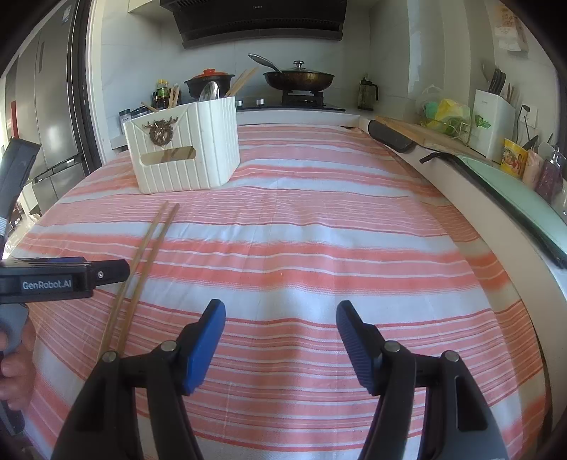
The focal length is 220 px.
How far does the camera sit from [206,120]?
0.227 m

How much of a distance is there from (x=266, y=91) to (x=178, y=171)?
1.094 metres

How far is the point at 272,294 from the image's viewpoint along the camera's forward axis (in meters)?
0.155

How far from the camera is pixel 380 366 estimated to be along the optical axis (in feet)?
0.210

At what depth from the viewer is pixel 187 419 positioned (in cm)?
4.1

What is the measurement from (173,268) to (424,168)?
401mm

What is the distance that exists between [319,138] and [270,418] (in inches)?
22.27

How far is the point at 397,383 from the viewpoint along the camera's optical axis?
5.2 cm

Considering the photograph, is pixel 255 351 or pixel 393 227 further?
pixel 393 227

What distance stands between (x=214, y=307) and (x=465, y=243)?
268 mm

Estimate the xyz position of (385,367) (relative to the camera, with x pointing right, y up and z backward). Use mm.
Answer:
(38, -44, -63)

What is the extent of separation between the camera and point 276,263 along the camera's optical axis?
0.179 m

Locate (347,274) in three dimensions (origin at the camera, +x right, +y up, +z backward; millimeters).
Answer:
(54, -24, -167)

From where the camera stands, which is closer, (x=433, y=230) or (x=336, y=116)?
(x=433, y=230)

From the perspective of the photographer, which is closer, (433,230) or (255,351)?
(255,351)

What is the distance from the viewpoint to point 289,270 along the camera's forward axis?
0.567 feet

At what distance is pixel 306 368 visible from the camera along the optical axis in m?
0.112

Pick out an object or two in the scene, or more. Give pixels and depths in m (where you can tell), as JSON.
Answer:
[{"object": "box", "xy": [184, 149], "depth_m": 0.249}, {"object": "knife block", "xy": [494, 120]}, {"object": "chopsticks", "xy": [147, 266], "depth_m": 0.176}, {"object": "fridge", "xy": [53, 106]}, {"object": "pan", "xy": [298, 76], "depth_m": 0.679}]
